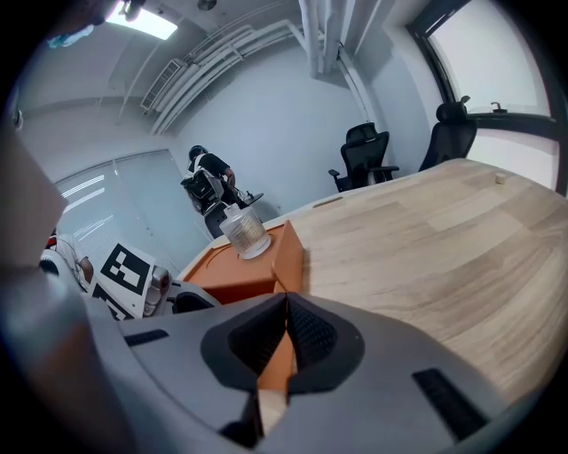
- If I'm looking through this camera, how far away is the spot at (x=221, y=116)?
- 1697 millimetres.
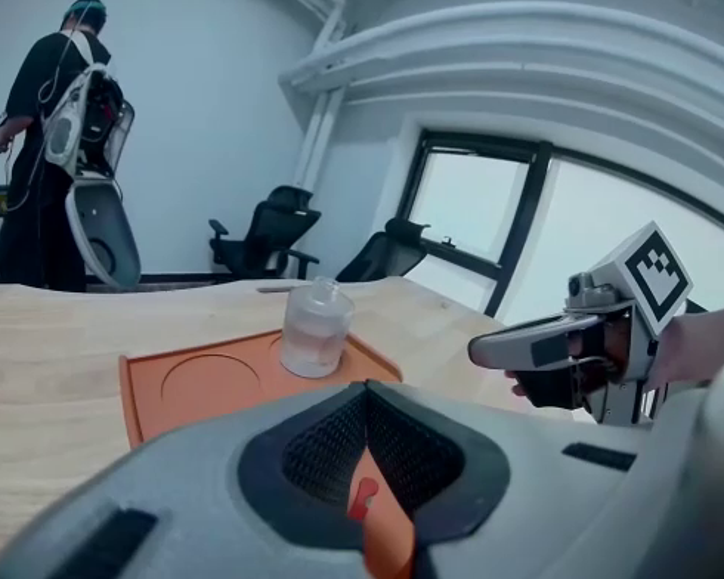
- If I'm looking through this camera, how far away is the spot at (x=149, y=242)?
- 1314 millimetres.
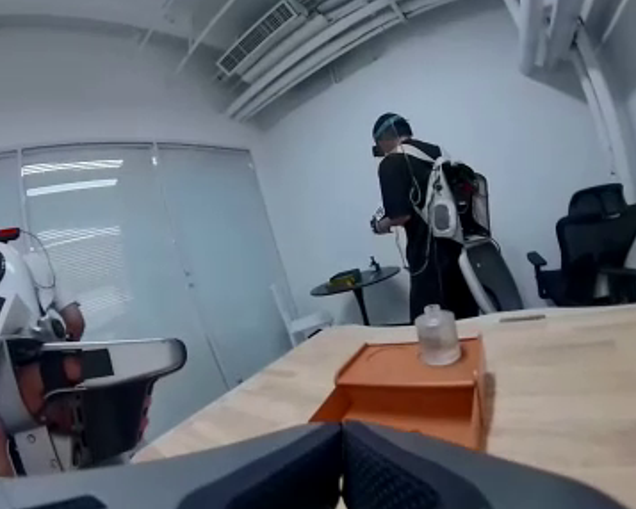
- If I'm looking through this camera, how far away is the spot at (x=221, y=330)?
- 2276 millimetres.
